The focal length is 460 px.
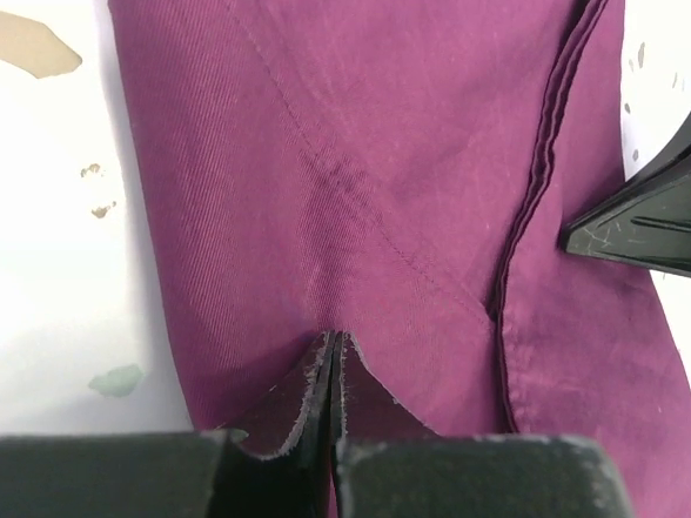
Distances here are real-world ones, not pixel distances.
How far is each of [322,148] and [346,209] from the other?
0.020m

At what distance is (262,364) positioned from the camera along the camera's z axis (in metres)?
0.129

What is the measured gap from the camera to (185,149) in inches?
4.33

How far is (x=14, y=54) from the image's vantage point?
9.7 centimetres

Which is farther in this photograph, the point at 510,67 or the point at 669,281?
the point at 669,281

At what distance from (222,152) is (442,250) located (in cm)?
9.9

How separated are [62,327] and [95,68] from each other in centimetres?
5.9

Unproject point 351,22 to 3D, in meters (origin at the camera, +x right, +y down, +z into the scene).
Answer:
(0.002, -0.074, 0.142)

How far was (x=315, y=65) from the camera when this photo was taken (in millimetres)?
137

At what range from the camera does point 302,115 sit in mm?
135

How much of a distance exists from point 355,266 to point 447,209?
0.177 feet

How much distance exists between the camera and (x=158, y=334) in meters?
0.118

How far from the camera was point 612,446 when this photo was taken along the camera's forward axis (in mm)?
207

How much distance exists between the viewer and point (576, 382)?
0.211 metres

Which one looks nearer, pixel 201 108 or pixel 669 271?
pixel 201 108

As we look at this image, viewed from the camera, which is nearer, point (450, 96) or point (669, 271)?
point (450, 96)

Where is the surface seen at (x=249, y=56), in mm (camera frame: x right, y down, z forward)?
(-25, -52, 119)

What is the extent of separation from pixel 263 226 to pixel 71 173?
46 mm

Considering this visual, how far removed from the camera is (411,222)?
0.555ft

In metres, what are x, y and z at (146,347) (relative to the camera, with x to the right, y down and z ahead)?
(-0.050, 0.022, 0.117)

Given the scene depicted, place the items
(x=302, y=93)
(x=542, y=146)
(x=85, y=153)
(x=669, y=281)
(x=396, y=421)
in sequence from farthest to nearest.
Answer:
1. (x=669, y=281)
2. (x=542, y=146)
3. (x=302, y=93)
4. (x=85, y=153)
5. (x=396, y=421)

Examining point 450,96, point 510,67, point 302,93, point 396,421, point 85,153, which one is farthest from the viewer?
point 510,67

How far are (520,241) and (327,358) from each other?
0.428 feet
